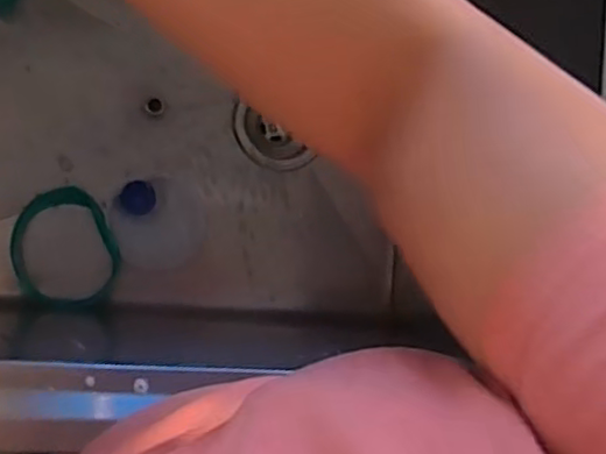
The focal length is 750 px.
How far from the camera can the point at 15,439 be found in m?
0.448

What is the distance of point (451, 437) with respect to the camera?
0.762 feet

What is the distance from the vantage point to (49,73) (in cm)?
83.5

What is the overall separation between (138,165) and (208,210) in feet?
0.314

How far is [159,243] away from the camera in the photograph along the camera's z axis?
2.859 ft

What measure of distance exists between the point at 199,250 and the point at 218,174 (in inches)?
3.64

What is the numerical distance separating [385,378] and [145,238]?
636mm

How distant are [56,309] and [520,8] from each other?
0.564 meters

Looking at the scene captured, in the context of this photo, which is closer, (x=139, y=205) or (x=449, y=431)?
(x=449, y=431)

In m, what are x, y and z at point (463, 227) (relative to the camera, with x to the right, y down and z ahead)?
(0.051, 0.000, 0.247)

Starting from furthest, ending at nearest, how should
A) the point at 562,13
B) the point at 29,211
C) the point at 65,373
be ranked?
the point at 29,211 → the point at 562,13 → the point at 65,373

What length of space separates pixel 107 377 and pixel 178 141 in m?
0.423

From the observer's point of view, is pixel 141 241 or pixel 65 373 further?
pixel 141 241

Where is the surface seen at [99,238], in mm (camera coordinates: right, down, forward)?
(-231, 13, 840)

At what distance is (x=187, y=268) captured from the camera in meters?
0.880

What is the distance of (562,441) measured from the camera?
215 mm

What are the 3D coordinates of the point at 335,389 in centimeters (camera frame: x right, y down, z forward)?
(1.1, 5.7, 26.8)

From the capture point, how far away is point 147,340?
88.2cm

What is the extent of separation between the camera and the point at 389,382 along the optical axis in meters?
0.266

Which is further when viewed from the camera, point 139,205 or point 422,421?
point 139,205

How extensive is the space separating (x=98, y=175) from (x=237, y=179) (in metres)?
0.161

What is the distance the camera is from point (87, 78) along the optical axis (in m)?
0.828

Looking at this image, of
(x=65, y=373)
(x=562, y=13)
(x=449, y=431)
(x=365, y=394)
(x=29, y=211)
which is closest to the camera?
(x=449, y=431)
